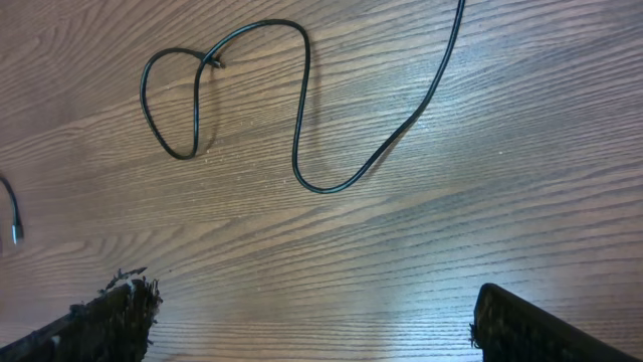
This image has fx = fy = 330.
Euclidean the surface at (157, 34)–the surface at (595, 227):
45.6 cm
viewer distance to the surface at (429, 130):
27.7 cm
depth to the surface at (148, 30):
36.9 cm
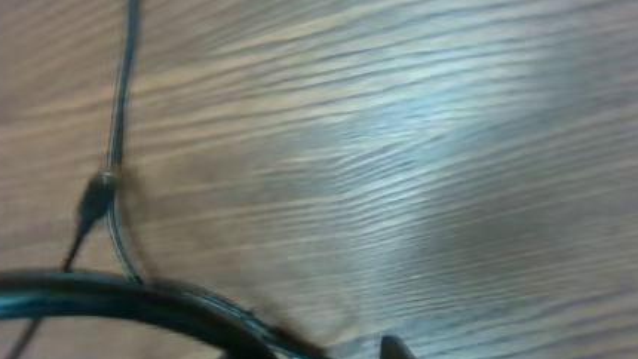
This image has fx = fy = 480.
Euclidean the surface at (186, 20)–the surface at (98, 2):
5.8 cm
viewer distance to the surface at (442, 272):
24.1 cm
depth to the surface at (610, 138):
21.7 cm
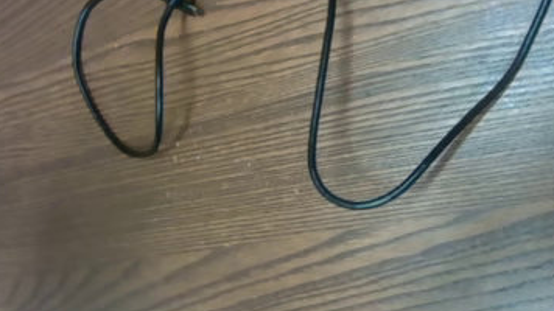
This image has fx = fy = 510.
Euclidean the surface at (7, 100)–the surface at (27, 55):
4.5 cm
viewer distance to the surface at (59, 282):
44.7 cm
depth to the surface at (7, 100):
45.7 cm
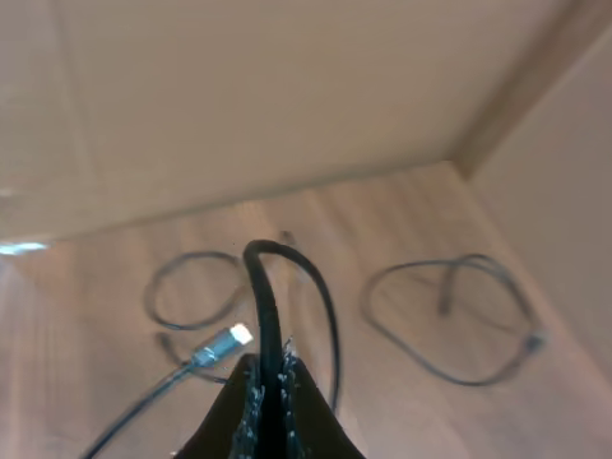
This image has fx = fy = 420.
Euclidean the surface at (584, 116)–the surface at (574, 272):
22.2 cm
viewer distance to the surface at (573, 151):
60.3 cm
depth to the surface at (584, 116):
58.0 cm
